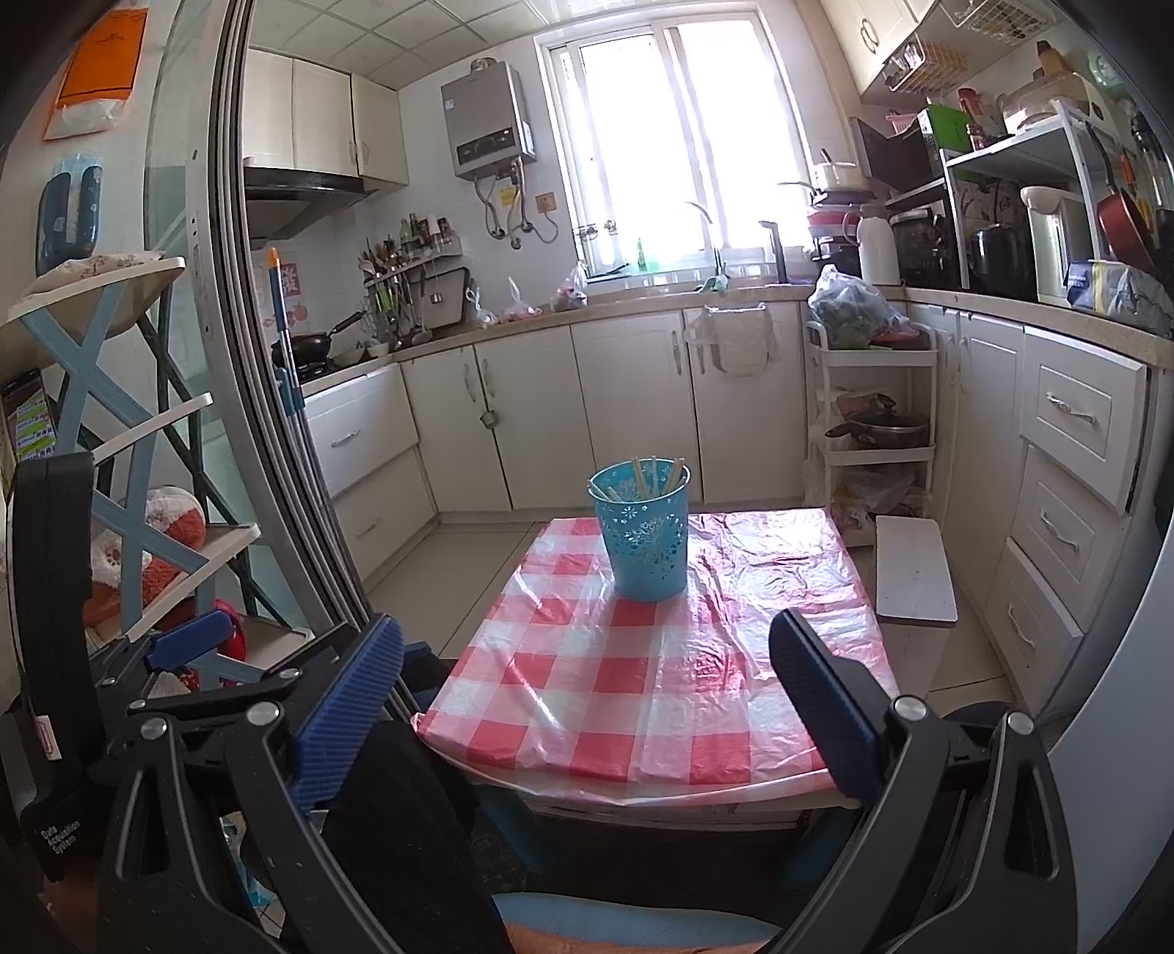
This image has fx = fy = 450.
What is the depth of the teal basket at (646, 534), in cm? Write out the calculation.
Physical size ≈ 10.9 cm
Edges: (601, 530), (687, 533)
Size in pixels = √((687 - 601)² + (533 - 530)²) = 86 px
Depth = focal length · physical size / size in pixels = 450 · 10.9 / 86 = 57.0 cm
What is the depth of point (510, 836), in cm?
49.7
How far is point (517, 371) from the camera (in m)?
1.536
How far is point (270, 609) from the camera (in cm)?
50.0
